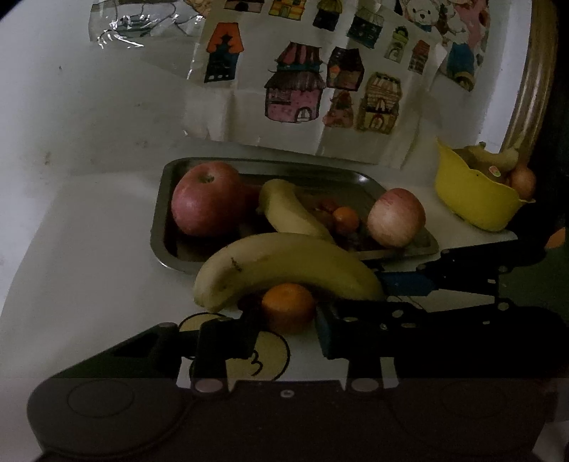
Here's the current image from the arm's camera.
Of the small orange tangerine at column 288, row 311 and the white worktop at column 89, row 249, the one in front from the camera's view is the small orange tangerine.
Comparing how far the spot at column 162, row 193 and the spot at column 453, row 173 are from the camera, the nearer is the spot at column 162, row 193.
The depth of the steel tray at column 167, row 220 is 215 millimeters.
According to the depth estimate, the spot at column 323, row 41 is 270 millimeters from the camera.
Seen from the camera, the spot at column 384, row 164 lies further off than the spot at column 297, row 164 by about 65 millimeters.
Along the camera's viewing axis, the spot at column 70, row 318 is 132 millimeters out.
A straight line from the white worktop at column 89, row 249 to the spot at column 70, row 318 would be 74 millimeters long.
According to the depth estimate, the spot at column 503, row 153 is 318 millimeters from the camera.
